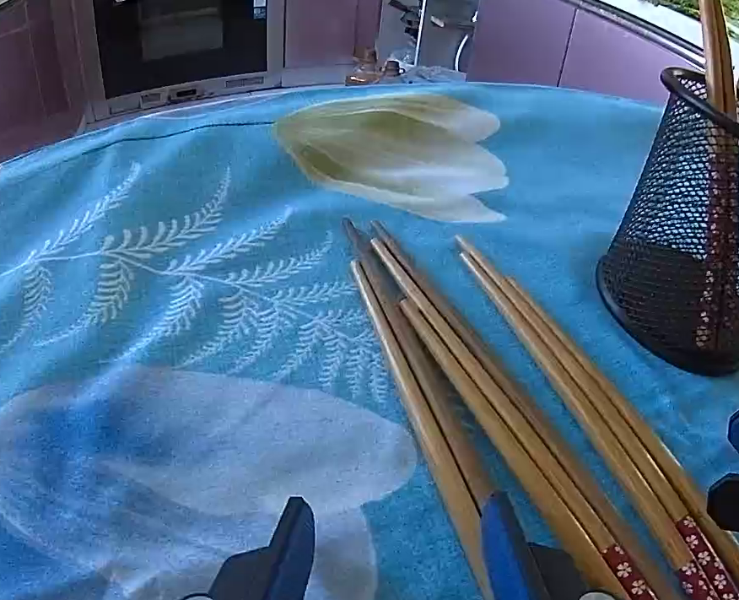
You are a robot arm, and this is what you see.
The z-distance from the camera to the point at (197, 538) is 5 in.
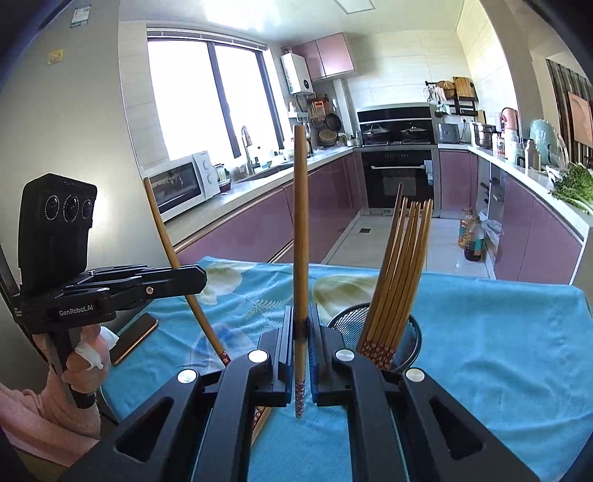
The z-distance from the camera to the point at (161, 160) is 43 in.
